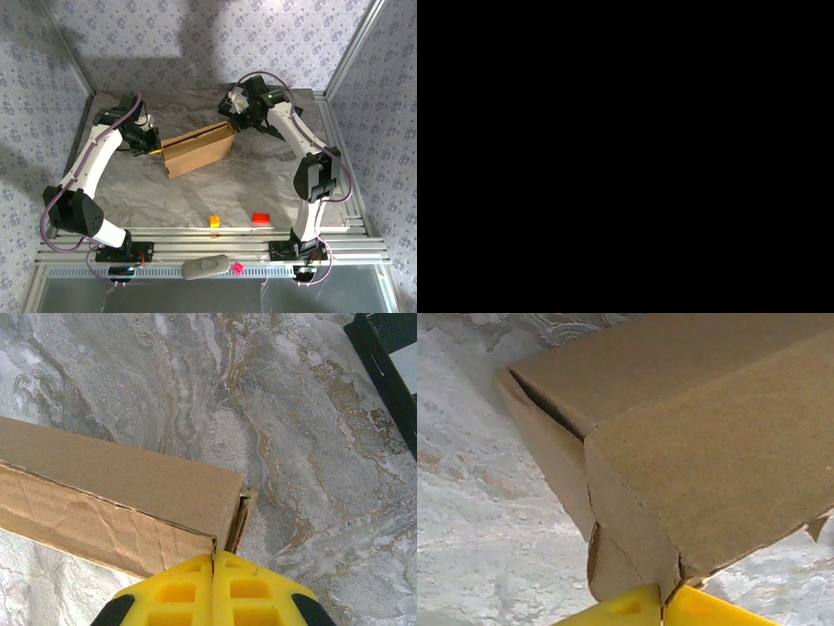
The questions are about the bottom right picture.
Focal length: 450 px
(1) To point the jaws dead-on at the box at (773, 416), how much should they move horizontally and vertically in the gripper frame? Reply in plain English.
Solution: The in-plane displacement between the gripper axis and the box at (773, 416) amounts to 1 inch right and 1 inch up.
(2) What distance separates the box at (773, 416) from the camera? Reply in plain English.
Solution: In this image, the depth of the box at (773, 416) is roughly 4 inches.
